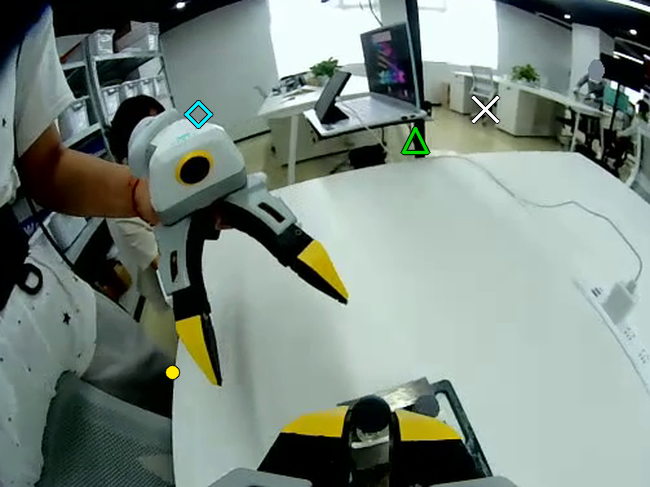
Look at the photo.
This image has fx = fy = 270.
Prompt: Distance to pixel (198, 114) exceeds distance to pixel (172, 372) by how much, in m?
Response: 3.2

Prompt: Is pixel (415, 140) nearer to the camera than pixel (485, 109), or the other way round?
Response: pixel (415, 140)

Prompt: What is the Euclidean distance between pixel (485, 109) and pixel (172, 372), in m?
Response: 4.2

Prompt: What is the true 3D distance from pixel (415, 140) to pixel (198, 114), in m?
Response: 4.0

